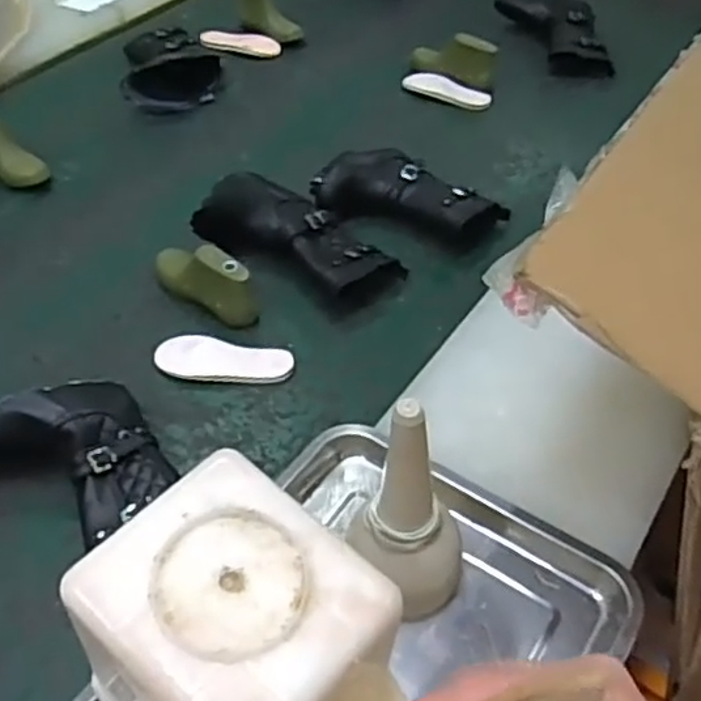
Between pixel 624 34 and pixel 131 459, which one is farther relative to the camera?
pixel 624 34

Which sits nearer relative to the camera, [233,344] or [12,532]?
[12,532]

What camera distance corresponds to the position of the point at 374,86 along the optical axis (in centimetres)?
126.4

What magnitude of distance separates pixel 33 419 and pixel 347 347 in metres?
0.325

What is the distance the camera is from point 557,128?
1.137 m

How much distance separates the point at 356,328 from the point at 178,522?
45.2 centimetres

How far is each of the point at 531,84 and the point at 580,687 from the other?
1183 mm

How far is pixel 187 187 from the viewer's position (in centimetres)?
104.1

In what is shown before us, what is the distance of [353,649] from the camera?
0.409m

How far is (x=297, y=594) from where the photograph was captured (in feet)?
1.383

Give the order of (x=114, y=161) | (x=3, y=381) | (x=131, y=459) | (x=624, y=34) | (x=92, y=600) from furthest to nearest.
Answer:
(x=624, y=34)
(x=114, y=161)
(x=3, y=381)
(x=131, y=459)
(x=92, y=600)

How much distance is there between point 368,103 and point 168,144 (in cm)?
32.5

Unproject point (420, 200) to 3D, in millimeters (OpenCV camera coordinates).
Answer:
(87, -187, 973)

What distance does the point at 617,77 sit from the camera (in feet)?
3.992

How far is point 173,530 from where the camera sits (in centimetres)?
44.0

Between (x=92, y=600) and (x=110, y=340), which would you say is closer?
(x=92, y=600)

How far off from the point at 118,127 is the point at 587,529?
878 mm

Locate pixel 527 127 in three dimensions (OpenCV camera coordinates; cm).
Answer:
(26.4, -33.3, 116.2)

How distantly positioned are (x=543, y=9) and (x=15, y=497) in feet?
3.733

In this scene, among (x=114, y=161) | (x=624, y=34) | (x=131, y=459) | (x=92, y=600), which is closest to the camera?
(x=92, y=600)

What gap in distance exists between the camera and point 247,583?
1.393 feet

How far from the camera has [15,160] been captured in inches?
40.70

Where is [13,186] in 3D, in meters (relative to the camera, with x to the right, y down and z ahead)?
(-0.455, -0.222, 1.044)
